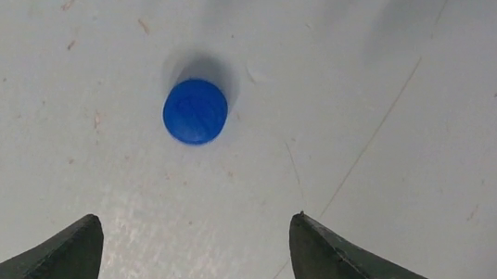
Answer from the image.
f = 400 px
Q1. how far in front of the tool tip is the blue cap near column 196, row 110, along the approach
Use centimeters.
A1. roughly 6.1 centimeters

